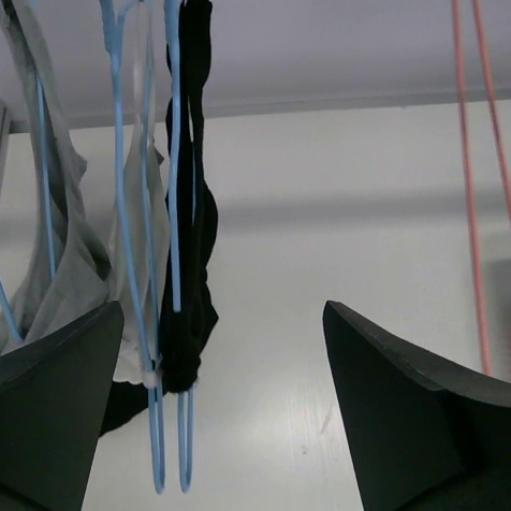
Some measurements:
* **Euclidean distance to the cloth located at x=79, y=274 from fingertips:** 248mm
